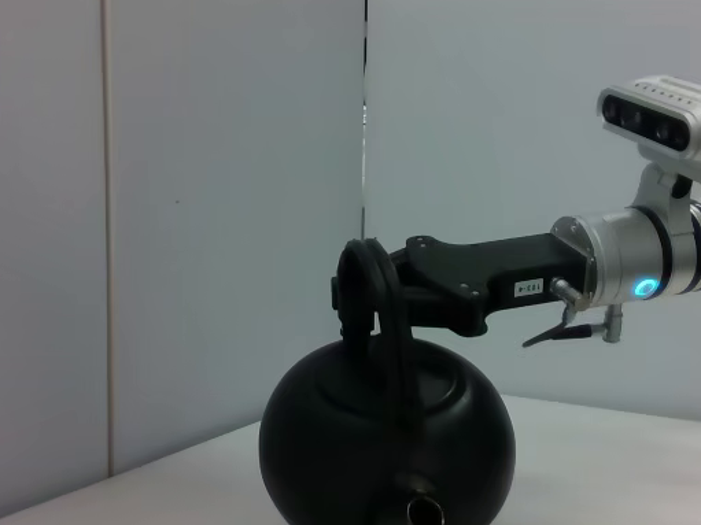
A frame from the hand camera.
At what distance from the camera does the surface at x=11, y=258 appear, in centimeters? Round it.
55 centimeters.

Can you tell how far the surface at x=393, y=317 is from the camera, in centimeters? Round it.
38 centimeters.

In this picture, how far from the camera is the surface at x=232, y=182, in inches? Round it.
30 inches.

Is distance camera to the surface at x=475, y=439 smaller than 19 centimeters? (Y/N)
N.

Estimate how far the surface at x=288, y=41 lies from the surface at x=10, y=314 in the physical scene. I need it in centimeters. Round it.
41 centimeters.

